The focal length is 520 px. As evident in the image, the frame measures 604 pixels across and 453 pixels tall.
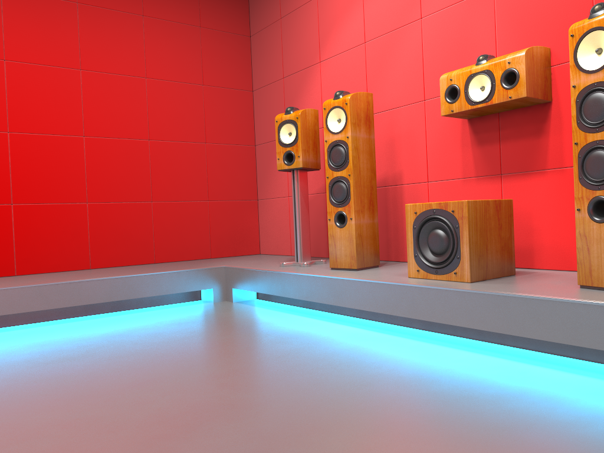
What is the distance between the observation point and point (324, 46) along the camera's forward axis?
395 centimetres

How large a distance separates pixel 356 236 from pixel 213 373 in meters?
1.31

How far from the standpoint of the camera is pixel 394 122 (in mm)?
3410

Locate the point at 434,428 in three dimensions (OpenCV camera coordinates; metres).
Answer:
(0.34, 0.53, 1.36)

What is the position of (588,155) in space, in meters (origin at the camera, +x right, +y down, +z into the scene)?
(1.06, -0.26, 1.93)

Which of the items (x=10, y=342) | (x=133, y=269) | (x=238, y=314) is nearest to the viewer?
(x=10, y=342)

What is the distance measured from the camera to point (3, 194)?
11.8ft

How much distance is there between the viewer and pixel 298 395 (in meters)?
1.66

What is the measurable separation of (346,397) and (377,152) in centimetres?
221

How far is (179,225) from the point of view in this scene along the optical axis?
437cm

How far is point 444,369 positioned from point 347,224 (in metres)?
1.28

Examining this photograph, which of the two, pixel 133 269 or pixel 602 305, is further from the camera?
pixel 133 269

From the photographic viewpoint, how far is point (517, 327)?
190cm

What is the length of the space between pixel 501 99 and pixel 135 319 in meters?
2.38

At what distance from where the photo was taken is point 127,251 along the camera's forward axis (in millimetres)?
4108

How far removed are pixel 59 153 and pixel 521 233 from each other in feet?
10.4

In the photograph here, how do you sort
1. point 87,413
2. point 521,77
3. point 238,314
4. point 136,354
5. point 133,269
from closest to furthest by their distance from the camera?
point 87,413 → point 136,354 → point 521,77 → point 238,314 → point 133,269

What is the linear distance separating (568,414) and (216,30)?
13.6 ft

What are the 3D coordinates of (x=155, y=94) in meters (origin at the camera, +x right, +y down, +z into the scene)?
(-1.19, -1.07, 4.26)

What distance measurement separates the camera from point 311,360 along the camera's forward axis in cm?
206

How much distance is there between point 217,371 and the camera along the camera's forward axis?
1973 mm

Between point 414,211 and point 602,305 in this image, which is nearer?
point 602,305

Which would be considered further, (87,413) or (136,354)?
(136,354)
